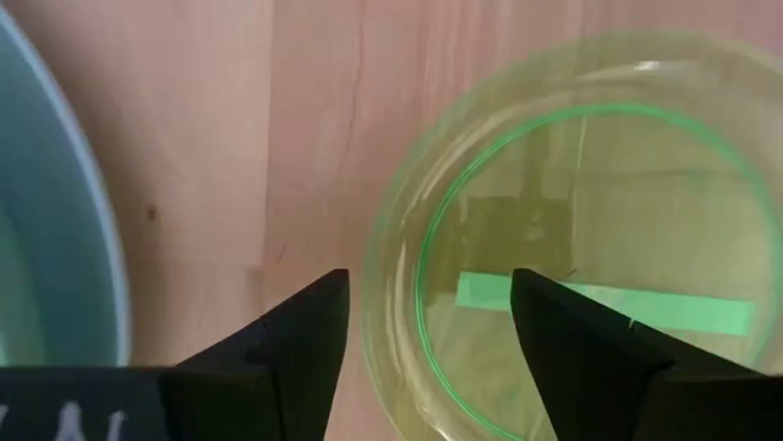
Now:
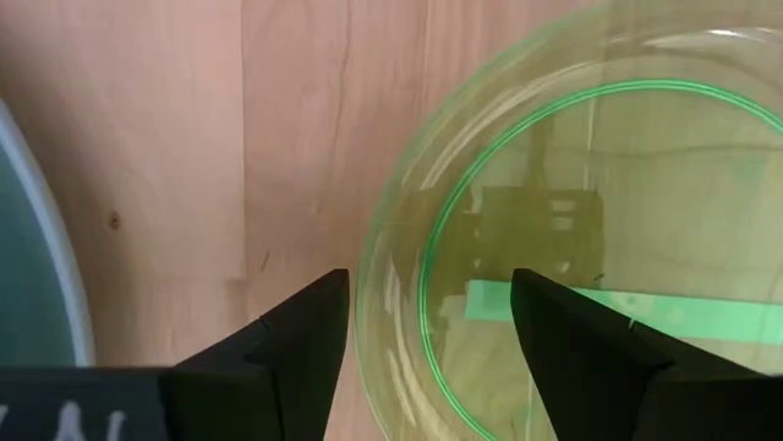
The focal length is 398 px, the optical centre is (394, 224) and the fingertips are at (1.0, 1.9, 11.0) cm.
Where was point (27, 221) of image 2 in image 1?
[88, 210]
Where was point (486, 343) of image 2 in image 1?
[476, 329]
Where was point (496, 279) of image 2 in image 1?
[484, 271]
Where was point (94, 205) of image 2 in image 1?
[136, 199]
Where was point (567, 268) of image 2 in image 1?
[544, 264]
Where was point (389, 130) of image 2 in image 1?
[392, 143]
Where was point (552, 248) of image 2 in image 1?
[530, 246]
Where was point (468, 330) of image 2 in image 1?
[459, 316]
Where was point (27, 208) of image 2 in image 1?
[88, 200]
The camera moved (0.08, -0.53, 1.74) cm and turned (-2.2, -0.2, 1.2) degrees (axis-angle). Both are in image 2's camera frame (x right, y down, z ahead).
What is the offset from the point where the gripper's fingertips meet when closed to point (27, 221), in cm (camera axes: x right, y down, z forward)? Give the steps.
In image 1: (88, 210)
Lens distortion: small
Corrected for the turn = (88, 210) rotated by (2.2, 0.2, -1.2) degrees = (89, 201)
Parallax in x = 89 - 27 = 62 px
Pixels from centre = 89 - 394 = -305 px
Depth = (focal length * move right - pixels from centre * move ahead) / parallax = (398 * 0.08 - (-305) * 1.74) / 62 = (31.84 - (-530.7)) / 62 = 562.54 / 62 = 9.1 cm
Right of the camera = (x - centre x) * depth / focal length = (27 - 394) * 9.1 / 398 = -8.4 cm
Down from the camera = (y - centre y) * depth / focal length = (221 - 224) * 9.1 / 398 = -0.1 cm
Offset = (right, down, depth) - fingertips = (-8.4, -0.1, 9.1) - (1.0, 1.9, 11.0) = (-9.4, -2.0, -1.9) cm
Is that point where the fingertips would close? no
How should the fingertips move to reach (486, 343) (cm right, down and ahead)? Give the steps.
In image 1: (476, 329)
Lens distortion: small
Corrected for the turn = (476, 329) rotated by (2.2, 0.2, -1.2) degrees = (479, 311)
Parallax in y = 311 - 343 = -32 px
Pixels from centre = 311 - 224 = 87 px
Depth = (focal length * move down - pixels from centre * move ahead) / parallax = (398 * (-0.53) - 87 * 1.74) / (-32) = (-210.94 - 151.38) / (-32) = -362.32 / (-32) = 11.3 cm
Right of the camera = (x - centre x) * depth / focal length = (486 - 394) * 11.3 / 398 = 2.6 cm
Down from the camera = (y - centre y) * depth / focal length = (343 - 224) * 11.3 / 398 = 3.4 cm
Offset = (right, down, depth) - fingertips = (2.6, 3.4, 11.3) - (1.0, 1.9, 11.0) = (1.6, 1.5, 0.3) cm
Is that point where the fingertips would close? maybe
